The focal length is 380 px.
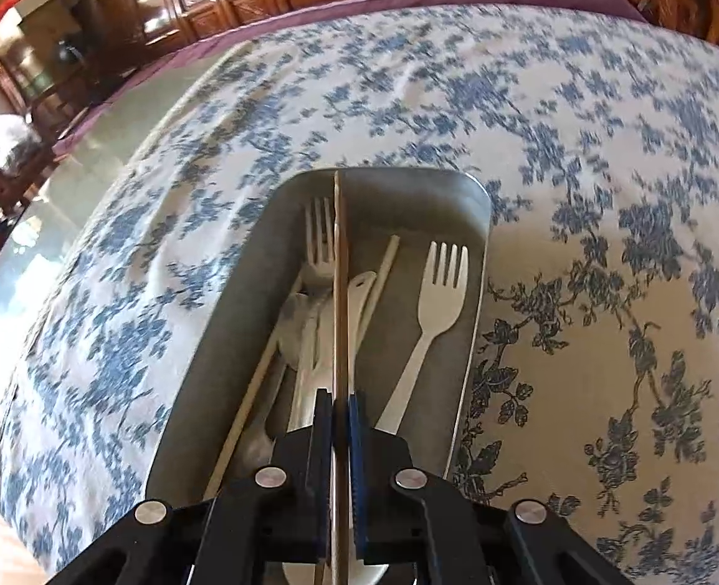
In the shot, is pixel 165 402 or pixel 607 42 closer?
pixel 165 402

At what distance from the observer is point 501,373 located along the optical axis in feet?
0.59

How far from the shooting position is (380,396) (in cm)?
18.8

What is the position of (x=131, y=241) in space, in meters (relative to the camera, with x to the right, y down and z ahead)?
(-0.224, -0.053, 0.329)

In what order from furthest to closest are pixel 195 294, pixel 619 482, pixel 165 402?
pixel 195 294 > pixel 165 402 > pixel 619 482

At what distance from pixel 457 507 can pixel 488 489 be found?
102 millimetres

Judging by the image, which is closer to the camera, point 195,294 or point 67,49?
point 195,294

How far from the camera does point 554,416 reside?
16.1 cm

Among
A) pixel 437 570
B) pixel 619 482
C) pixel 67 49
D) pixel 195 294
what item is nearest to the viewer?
pixel 437 570

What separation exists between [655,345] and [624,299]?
0.03 metres

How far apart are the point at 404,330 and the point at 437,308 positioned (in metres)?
0.02

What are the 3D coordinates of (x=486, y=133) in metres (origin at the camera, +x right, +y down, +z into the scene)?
(0.102, -0.126, 0.274)

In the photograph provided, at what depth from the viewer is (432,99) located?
32.1cm

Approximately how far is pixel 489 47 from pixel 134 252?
1.429ft

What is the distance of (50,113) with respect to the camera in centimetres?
109.1

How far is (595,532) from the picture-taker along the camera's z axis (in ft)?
0.41

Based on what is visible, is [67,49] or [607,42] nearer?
[607,42]

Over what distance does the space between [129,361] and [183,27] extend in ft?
5.11

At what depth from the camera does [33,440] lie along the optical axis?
23.2cm

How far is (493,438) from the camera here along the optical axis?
0.16 metres

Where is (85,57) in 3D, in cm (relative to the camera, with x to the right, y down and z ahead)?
(-115.4, -103.9, 110.1)

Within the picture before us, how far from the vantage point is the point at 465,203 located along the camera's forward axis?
0.19 meters

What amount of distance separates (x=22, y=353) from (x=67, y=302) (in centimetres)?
9.1
